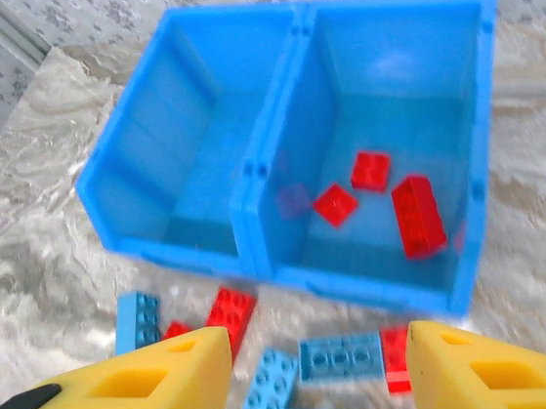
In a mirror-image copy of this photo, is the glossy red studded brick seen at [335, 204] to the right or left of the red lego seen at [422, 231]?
right
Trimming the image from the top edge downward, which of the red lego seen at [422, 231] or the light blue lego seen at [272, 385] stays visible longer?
the light blue lego
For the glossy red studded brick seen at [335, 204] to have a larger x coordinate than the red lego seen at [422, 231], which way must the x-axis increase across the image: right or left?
left
